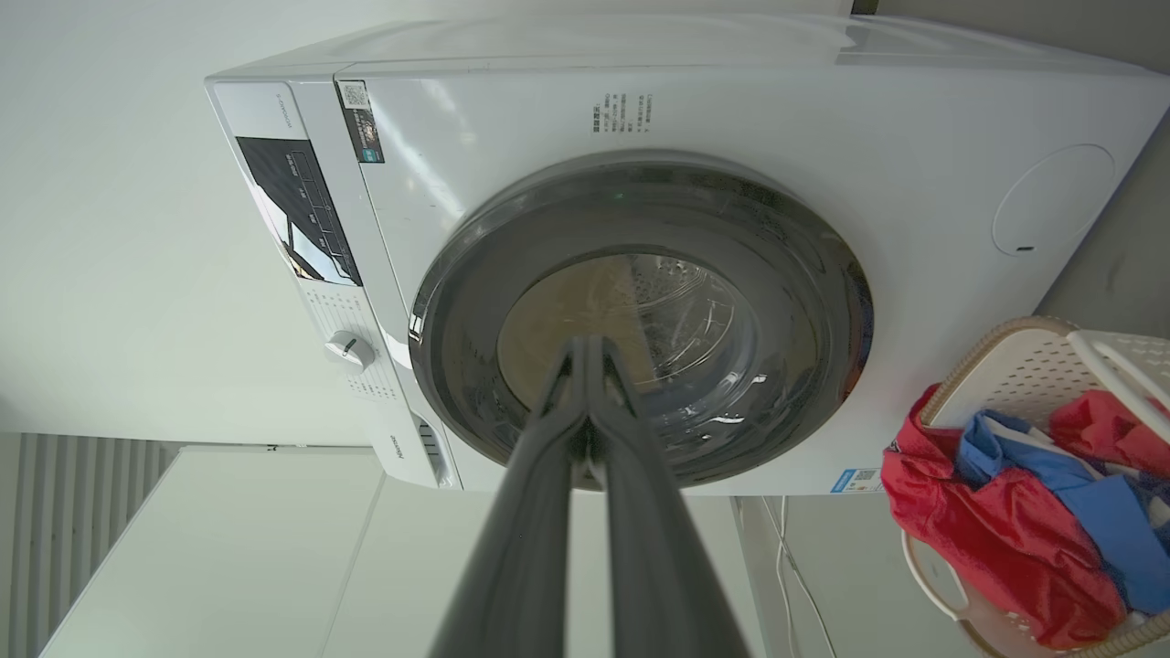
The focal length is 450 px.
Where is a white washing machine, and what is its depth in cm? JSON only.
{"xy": [773, 195], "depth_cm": 35.4}
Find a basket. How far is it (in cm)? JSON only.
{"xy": [1037, 362], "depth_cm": 42.2}
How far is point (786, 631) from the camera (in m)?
1.21
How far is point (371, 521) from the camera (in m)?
1.48
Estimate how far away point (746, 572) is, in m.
1.28
